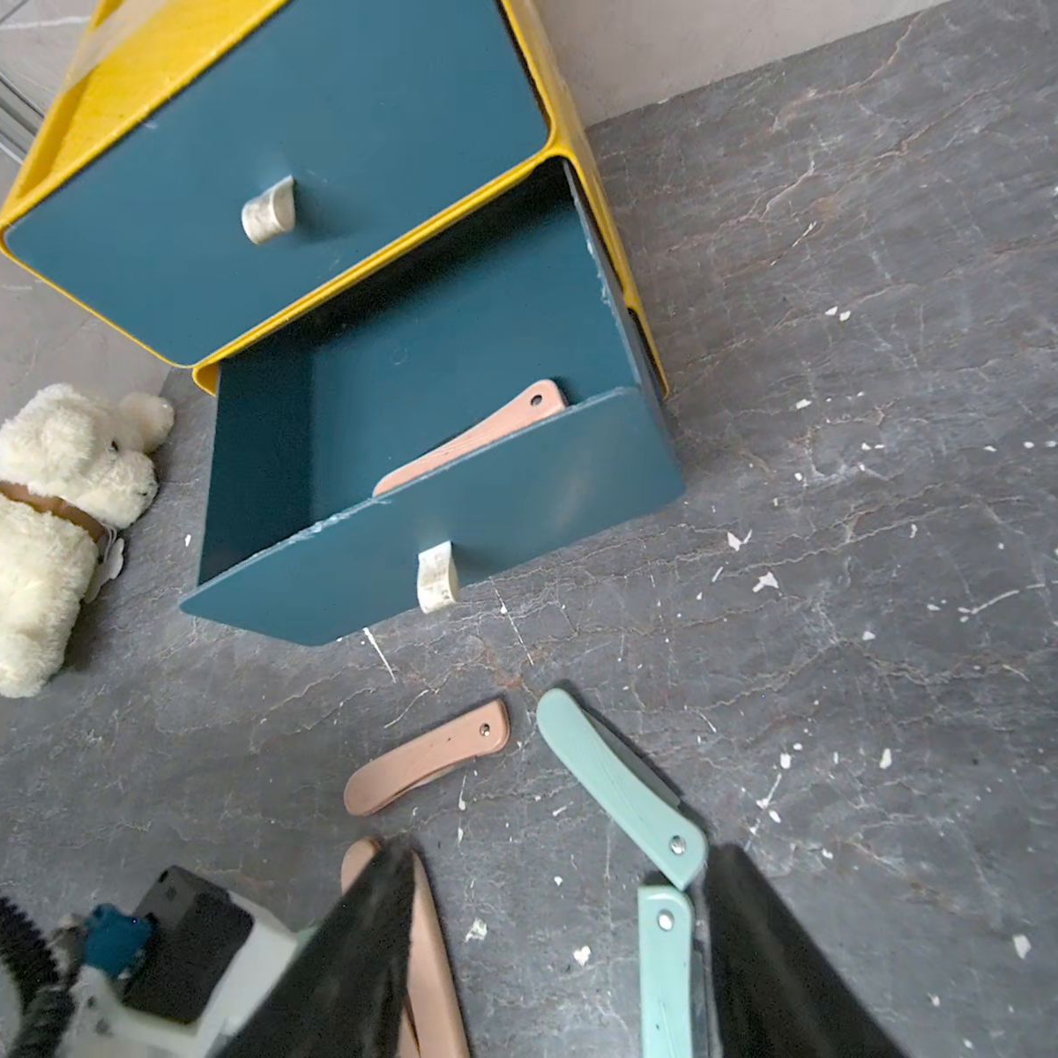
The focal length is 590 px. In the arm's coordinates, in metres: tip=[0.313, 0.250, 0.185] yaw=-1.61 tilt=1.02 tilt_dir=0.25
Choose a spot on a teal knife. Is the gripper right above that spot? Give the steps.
Teal knife: at (606, 765)
Spot straight below the gripper: (749, 871)
Gap right in the picture ≈ -0.056 m
Gap up in the picture ≈ 0.039 m
Picture right, in the arm's axes = (cos(yaw), sin(yaw)) = (cos(-1.61), sin(-1.61)) = (-0.039, -0.999)
Picture up, in the arm's axes = (-sin(yaw), cos(yaw)) = (0.999, -0.039)
Move = gap right · picture right + gap up · picture up = -0.056 · (-0.039, -0.999) + 0.039 · (0.999, -0.039) = (0.041, 0.054) m
Goal = tip + move = (0.313, 0.250) + (0.041, 0.054) = (0.354, 0.304) m
Length of the move = √(0.041² + 0.054²) = 0.068 m
Lined up (within 0.02 m)? 0.068 ≥ 0.02, so no
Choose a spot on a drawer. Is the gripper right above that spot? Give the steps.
Drawer: at (376, 100)
Spot straight below the gripper: (749, 871)
Gap right in the picture ≈ -0.055 m
Gap up in the picture ≈ 0.198 m
Picture right, in the arm's axes = (cos(yaw), sin(yaw)) = (cos(-1.61), sin(-1.61)) = (-0.039, -0.999)
Picture up, in the arm's axes = (-sin(yaw), cos(yaw)) = (0.999, -0.039)
Move = gap right · picture right + gap up · picture up = -0.055 · (-0.039, -0.999) + 0.198 · (0.999, -0.039) = (0.200, 0.047) m
Goal = tip + move = (0.313, 0.250) + (0.200, 0.047) = (0.513, 0.297) m
Length of the move = √(0.200² + 0.047²) = 0.205 m
Lined up (within 0.02 m)? 0.205 ≥ 0.02, so no
